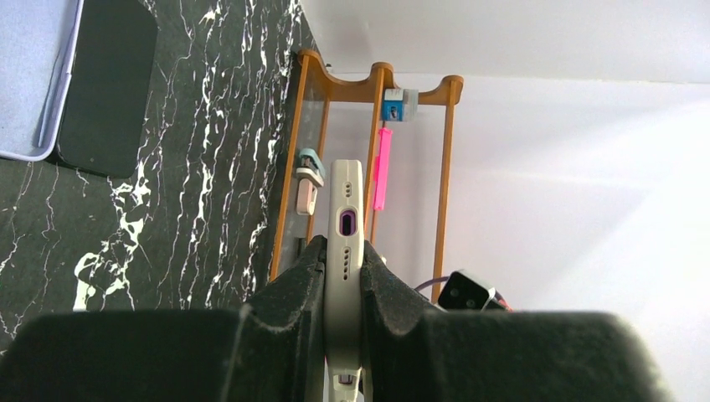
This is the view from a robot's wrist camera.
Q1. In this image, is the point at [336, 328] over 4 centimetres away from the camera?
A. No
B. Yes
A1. B

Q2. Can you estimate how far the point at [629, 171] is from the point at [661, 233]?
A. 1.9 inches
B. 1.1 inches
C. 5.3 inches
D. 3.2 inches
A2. C

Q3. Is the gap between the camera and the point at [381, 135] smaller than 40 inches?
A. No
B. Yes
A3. B

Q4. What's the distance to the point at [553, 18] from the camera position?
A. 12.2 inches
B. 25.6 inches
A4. B

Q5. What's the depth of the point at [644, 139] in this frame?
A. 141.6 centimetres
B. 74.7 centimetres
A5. B

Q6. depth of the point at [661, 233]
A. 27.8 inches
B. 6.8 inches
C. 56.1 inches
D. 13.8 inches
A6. A

